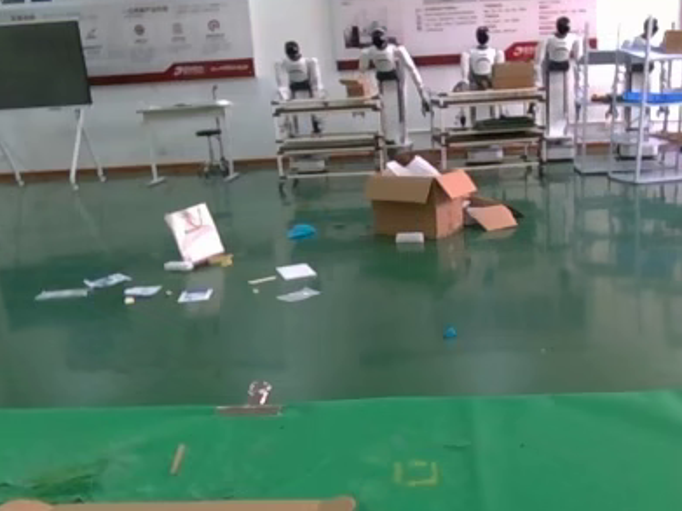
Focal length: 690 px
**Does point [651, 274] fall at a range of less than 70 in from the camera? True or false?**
False

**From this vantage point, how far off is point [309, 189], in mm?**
6371 mm

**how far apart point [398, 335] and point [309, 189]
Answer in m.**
3.596 m

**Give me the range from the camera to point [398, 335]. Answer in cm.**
294.3 cm

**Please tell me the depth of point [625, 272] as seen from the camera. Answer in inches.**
139.7 in

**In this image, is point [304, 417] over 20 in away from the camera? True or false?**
True

